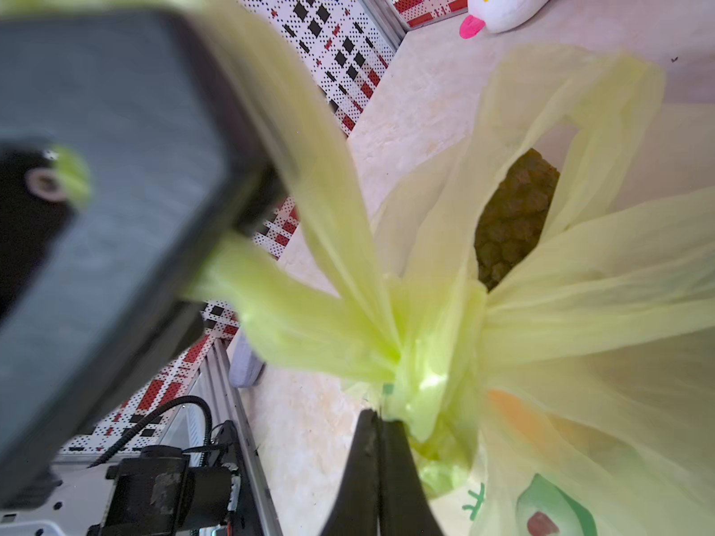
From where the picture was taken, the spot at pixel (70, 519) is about 29.5 cm away.
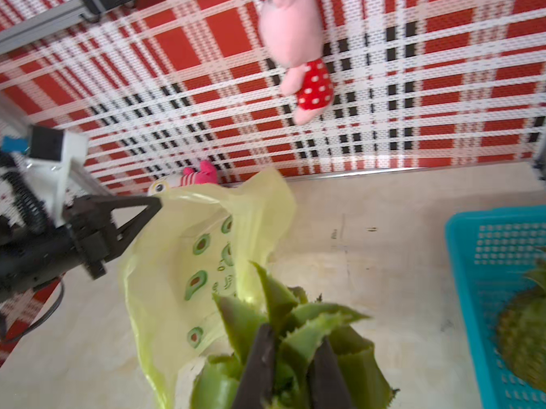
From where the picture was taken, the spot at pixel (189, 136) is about 72.0 cm away.
